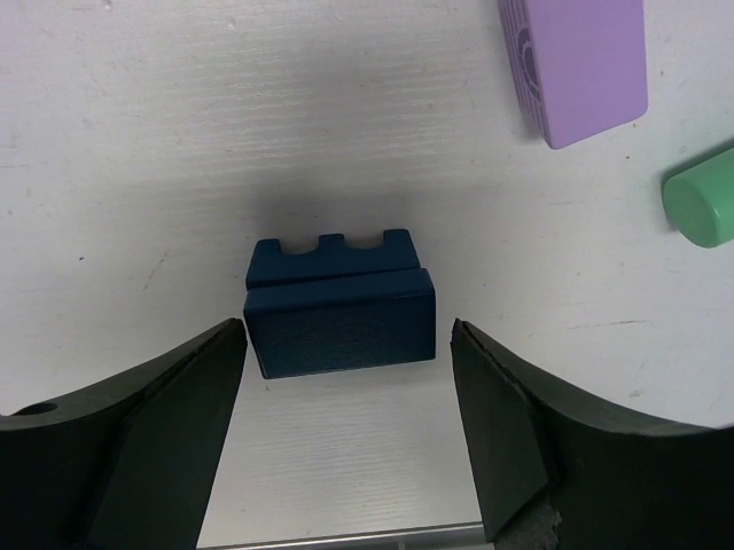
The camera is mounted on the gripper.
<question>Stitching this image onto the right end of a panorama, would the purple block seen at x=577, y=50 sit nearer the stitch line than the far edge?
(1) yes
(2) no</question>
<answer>(2) no</answer>
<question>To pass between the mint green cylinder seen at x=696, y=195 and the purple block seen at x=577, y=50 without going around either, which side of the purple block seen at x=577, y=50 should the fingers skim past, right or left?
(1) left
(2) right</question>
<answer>(2) right</answer>
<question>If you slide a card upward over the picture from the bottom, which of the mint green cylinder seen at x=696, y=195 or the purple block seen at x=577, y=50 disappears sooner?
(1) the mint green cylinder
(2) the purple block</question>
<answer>(1) the mint green cylinder</answer>
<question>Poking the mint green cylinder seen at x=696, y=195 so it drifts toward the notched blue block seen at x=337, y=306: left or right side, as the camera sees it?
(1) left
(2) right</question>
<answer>(2) right</answer>
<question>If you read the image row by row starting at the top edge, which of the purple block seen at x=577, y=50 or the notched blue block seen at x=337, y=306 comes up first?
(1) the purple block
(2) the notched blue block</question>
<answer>(1) the purple block</answer>
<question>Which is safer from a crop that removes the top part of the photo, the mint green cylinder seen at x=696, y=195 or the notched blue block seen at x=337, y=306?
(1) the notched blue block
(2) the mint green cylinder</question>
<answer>(1) the notched blue block</answer>
